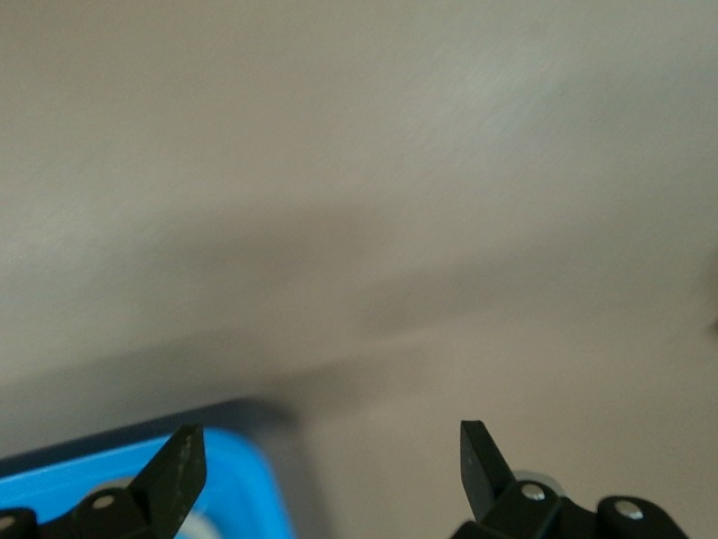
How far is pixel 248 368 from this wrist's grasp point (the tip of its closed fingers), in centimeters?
10.6

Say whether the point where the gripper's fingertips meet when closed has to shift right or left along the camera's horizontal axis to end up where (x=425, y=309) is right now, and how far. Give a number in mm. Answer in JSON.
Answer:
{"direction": "right", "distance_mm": 48}

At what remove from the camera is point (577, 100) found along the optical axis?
23.0 centimetres

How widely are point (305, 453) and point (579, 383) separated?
0.17m

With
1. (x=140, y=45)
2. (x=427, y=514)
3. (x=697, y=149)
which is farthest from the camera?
(x=427, y=514)

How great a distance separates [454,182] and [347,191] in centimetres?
5.9

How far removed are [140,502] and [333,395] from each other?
0.512 feet

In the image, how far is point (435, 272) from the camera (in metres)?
0.25

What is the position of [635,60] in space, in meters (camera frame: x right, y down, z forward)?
(0.144, -0.111, 0.226)

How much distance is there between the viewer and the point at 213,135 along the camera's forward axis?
0.743ft

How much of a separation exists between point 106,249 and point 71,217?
24 millimetres

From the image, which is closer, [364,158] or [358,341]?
[364,158]

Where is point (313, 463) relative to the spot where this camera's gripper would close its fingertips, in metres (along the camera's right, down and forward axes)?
(-0.019, 0.059, 0.104)

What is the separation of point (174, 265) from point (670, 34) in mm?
291

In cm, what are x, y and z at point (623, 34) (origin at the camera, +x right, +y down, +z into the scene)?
(13.6, -12.3, 22.4)

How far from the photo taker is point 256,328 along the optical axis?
0.25 m

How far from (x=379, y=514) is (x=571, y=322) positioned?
0.17 meters

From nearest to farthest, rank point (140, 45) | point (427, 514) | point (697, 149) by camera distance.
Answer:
point (140, 45) < point (697, 149) < point (427, 514)

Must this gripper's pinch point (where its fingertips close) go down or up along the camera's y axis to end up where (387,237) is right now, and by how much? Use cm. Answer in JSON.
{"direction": "up", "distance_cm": 7.8}

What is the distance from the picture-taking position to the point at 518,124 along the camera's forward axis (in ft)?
0.76

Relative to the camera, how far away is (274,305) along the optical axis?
246mm

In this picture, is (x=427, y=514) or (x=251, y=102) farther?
(x=427, y=514)

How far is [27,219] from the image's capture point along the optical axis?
0.23m

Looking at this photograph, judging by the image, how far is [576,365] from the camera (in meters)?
0.26

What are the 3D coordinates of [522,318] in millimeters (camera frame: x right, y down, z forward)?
(94, 28, 254)

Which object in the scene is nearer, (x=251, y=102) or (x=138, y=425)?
(x=251, y=102)

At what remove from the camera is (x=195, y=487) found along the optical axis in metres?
0.14
